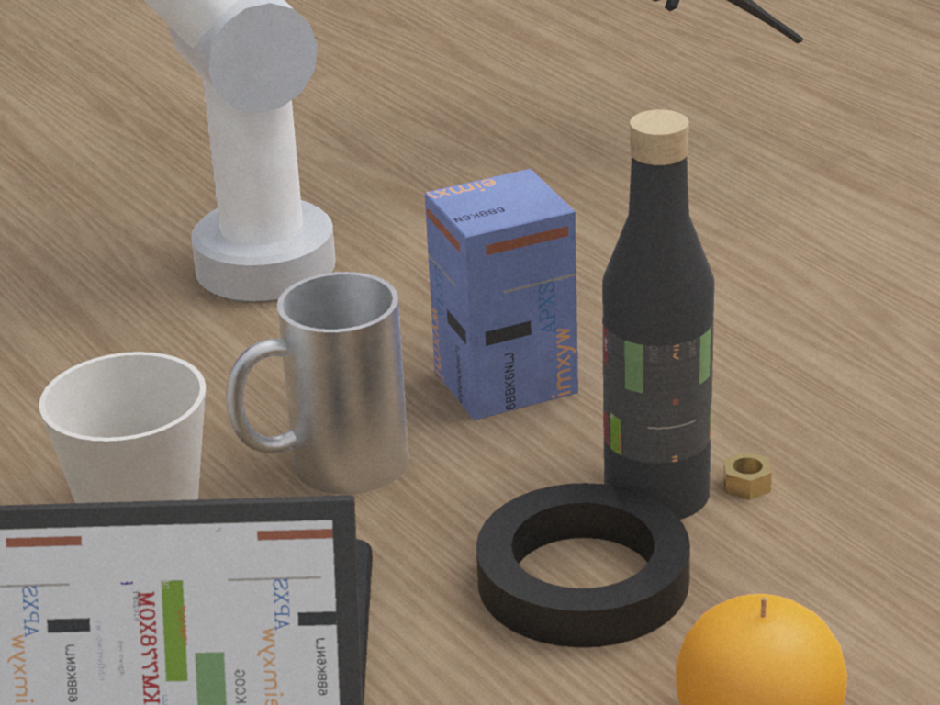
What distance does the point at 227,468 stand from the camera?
48.50 inches

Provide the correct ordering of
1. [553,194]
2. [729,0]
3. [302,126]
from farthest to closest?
[302,126] → [729,0] → [553,194]

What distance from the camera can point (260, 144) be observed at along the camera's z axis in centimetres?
135.7

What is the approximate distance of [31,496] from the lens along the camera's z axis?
121.6 cm

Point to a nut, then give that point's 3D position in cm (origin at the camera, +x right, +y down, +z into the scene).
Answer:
[747, 475], at (15.6, 6.9, 118.0)

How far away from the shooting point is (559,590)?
108.1cm

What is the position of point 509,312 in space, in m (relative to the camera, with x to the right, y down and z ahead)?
(0.024, -0.024, 1.237)

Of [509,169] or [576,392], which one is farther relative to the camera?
[509,169]

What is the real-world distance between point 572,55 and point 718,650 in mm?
854

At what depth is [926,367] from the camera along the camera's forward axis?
1.296 metres

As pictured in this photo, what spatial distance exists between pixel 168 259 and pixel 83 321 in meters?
0.095

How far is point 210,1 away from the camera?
1.295 m

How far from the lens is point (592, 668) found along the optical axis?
1.064 m

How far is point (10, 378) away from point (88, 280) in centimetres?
12.9

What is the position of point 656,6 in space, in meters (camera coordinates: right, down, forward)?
(0.162, -0.299, 1.814)

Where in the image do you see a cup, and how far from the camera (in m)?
(124, 410), 1.198 m

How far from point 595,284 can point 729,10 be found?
48.9 cm

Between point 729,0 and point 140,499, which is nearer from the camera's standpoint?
point 140,499

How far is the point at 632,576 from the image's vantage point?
1089 mm
